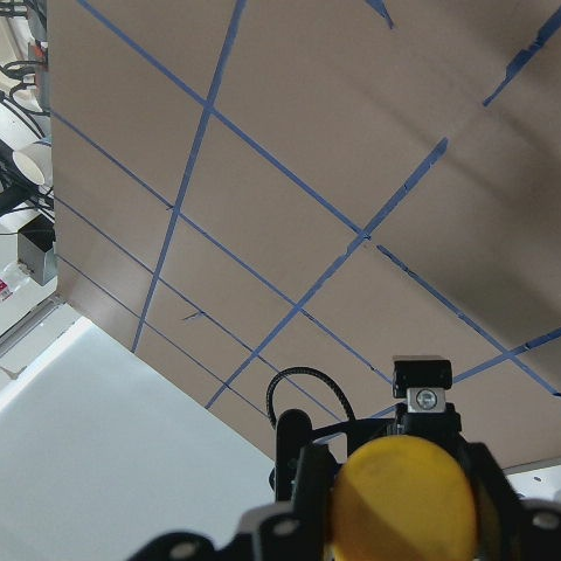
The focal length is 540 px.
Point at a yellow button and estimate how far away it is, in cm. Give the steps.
Position in the image: (403, 503)
Edge pixels: (332, 498), (472, 498)
Apparent size = 472 - 332 = 140 px
Physical size ≈ 3.6 cm
Distance from the camera = focal length * physical size / apparent size = 540 * 3.6 / 140 = 13.9 cm
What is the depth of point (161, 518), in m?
2.152
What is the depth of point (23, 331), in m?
1.590
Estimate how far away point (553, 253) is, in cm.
54.5
